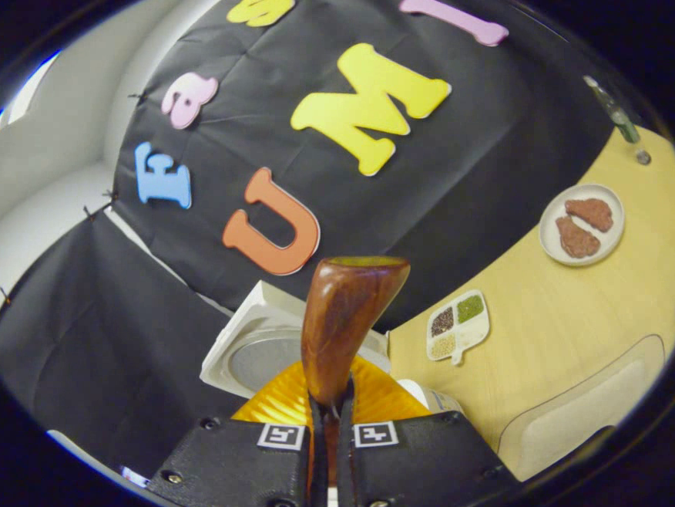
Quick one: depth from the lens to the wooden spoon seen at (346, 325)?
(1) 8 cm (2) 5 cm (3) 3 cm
1
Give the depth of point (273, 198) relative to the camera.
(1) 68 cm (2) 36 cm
1
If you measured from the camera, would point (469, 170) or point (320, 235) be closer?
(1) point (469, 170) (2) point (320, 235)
1
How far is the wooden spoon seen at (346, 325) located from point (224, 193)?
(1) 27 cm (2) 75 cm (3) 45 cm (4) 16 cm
2
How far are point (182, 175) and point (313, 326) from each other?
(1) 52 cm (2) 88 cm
2
